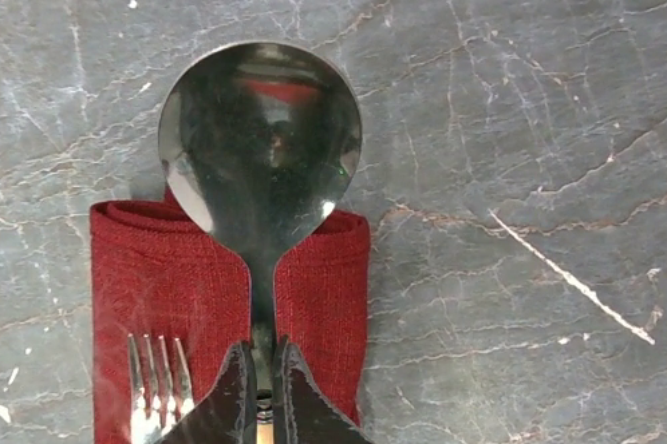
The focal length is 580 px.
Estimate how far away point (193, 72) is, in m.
0.123
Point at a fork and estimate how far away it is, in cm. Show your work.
Location: (158, 396)
Endpoints: (131, 395), (192, 393)
Apparent span = √((192 - 131)² + (395 - 393)²) = 61 px
True span ≈ 2.2 cm
Distance from the camera = focal length · true span / apparent span = 580 · 2.2 / 61 = 20.9 cm
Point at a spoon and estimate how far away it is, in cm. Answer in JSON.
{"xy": [260, 135], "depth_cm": 12.6}
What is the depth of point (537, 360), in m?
0.196
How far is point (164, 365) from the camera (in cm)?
19.8
